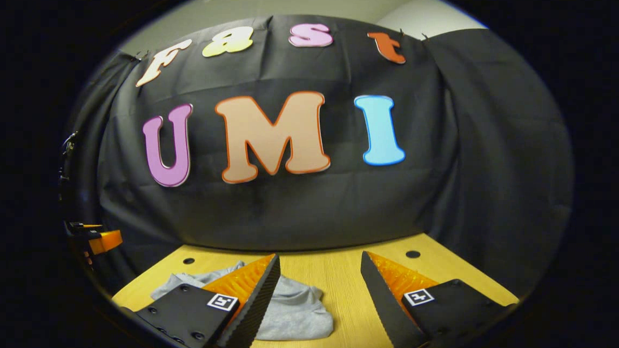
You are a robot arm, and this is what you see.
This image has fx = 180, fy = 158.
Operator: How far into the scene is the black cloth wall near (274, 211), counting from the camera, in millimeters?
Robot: It's 522 millimeters away.
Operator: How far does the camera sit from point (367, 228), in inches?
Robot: The depth is 21.9 inches.
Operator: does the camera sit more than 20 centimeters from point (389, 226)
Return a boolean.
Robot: true
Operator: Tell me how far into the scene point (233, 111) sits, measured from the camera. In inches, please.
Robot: Roughly 19.0 inches from the viewpoint.
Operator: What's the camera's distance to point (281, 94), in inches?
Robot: Roughly 19.8 inches.
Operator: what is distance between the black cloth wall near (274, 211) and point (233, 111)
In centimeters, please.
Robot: 38.4 centimeters or so.
